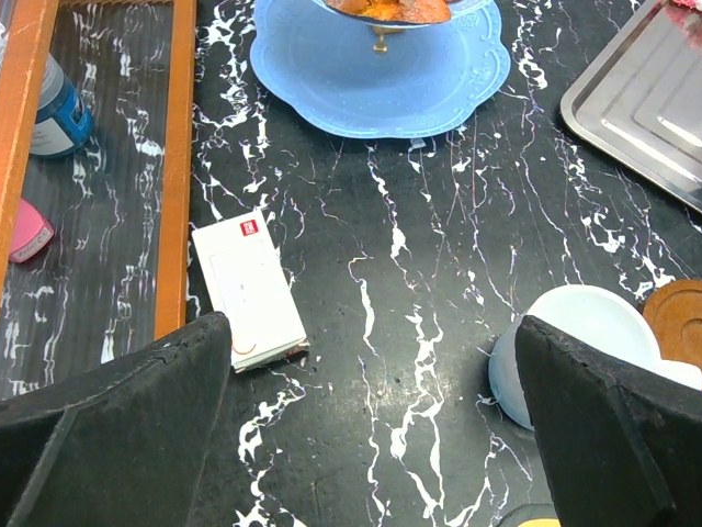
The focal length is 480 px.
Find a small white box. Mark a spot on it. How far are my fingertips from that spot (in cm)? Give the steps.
Where the fingertips would meet: pixel (372, 324), depth ≈ 14.9 cm
Small white box: pixel (241, 268), depth ≈ 34.9 cm
Forward = object depth - fingertip depth = 34.9 - 14.9 = 20.0 cm
Right of the fingertips ≈ -9.9 cm
Down from the fingertips ≈ -1.8 cm
Straight-line distance = √(forward² + right² + down²) = √(20.0² + (-9.9)² + (-1.8)²) = 22.4 cm
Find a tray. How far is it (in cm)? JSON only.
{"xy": [697, 107], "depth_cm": 49.2}
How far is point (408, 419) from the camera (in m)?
0.349
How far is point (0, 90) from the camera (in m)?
0.249
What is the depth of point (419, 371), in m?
0.363
